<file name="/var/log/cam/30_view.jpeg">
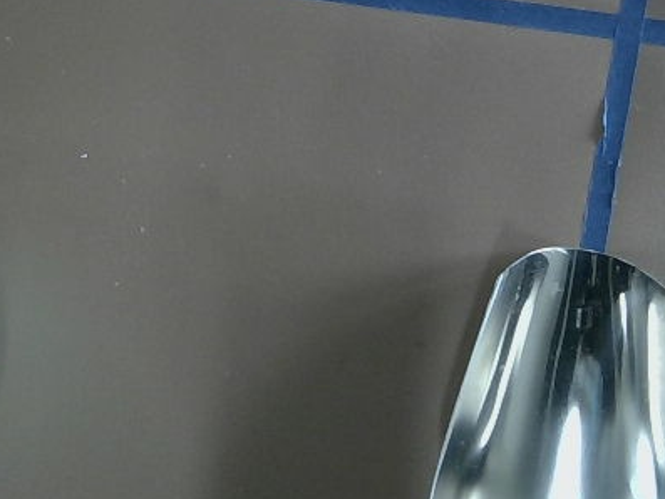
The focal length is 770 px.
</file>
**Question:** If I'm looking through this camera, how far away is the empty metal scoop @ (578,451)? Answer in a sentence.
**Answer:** From the viewpoint of this photo, the empty metal scoop @ (578,451) is 0.280 m away.

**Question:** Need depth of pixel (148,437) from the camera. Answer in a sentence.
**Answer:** The z-distance from the camera to pixel (148,437) is 0.344 m.

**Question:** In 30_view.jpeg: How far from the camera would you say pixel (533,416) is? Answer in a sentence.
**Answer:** Relative to the camera, pixel (533,416) sits at a depth of 0.285 m.

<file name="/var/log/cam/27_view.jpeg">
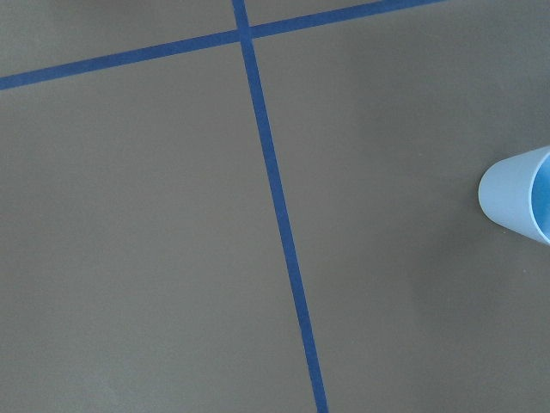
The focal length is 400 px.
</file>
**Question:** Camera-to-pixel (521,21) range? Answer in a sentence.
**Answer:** Pixel (521,21) sits 0.334 m from the camera.

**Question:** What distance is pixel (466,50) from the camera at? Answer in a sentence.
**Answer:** The estimated depth of pixel (466,50) from the camera is 0.334 m.

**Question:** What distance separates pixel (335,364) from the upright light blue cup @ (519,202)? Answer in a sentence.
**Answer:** The segment joining pixel (335,364) and the upright light blue cup @ (519,202) has a length of 0.195 m.

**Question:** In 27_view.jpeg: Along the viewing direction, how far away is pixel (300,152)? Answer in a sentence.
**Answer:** The range from the camera to pixel (300,152) is 0.335 m.

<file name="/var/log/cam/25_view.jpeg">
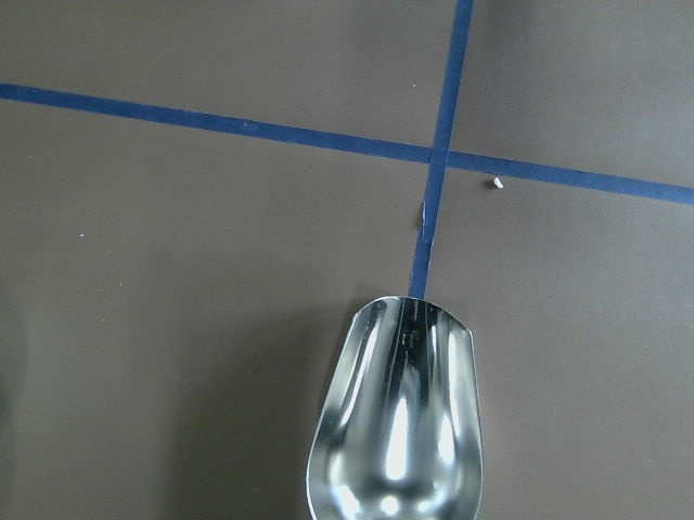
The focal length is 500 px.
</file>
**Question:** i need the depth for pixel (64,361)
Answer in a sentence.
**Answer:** Pixel (64,361) sits 0.319 m from the camera.

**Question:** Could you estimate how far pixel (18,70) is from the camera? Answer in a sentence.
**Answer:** Relative to the camera, pixel (18,70) sits at a depth of 0.319 m.

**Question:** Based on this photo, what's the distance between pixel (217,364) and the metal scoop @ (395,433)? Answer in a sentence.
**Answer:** The segment joining pixel (217,364) and the metal scoop @ (395,433) has a length of 0.118 m.

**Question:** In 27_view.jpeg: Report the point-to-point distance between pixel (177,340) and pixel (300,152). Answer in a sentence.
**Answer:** The actual distance between pixel (177,340) and pixel (300,152) is close to 0.190 m.

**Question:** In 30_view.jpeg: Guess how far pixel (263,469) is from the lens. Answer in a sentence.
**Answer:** Pixel (263,469) appears at a camera distance of 0.335 m.

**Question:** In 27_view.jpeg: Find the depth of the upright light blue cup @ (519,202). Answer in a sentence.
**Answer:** The upright light blue cup @ (519,202) sits 0.274 m from the camera.

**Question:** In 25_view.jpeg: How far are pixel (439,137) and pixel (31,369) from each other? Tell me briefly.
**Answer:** Straight-line distance, pixel (439,137) to pixel (31,369): 0.298 m.

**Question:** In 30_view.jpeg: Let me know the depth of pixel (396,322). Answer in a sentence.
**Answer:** The z-distance from the camera to pixel (396,322) is 0.319 m.

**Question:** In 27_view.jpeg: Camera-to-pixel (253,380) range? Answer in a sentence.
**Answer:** The image puts pixel (253,380) at a depth of 0.346 m.

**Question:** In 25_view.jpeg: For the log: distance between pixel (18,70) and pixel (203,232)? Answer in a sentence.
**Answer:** The Euclidean distance from pixel (18,70) to pixel (203,232) measures 0.158 m.

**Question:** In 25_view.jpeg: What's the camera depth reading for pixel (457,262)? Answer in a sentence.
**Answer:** Looking through the camera, pixel (457,262) is about 0.311 m away.

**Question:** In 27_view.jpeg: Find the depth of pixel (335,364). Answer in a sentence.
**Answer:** Pixel (335,364) sits 0.347 m from the camera.

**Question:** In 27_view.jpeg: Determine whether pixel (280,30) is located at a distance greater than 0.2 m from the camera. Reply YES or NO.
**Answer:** YES

